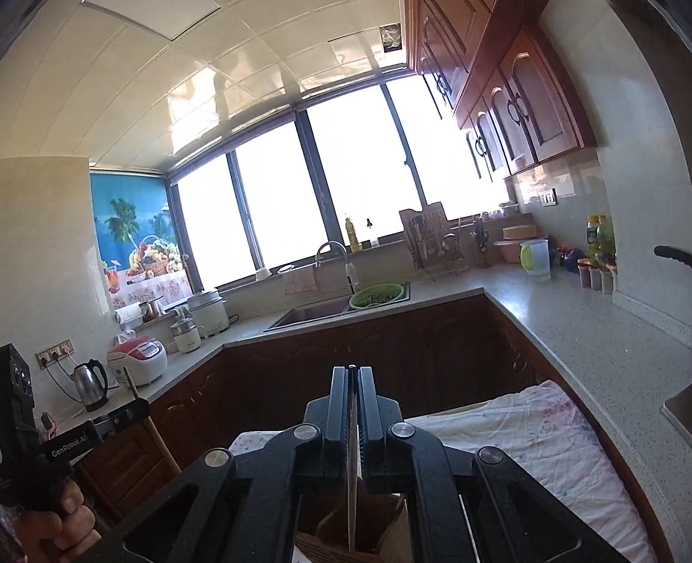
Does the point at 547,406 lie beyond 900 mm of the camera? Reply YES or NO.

NO

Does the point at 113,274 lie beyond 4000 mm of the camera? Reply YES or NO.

NO

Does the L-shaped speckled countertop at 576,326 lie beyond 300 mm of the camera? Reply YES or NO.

YES

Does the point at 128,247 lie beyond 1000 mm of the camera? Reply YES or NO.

YES

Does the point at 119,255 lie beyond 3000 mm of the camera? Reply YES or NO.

NO

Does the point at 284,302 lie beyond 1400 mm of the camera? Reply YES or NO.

YES

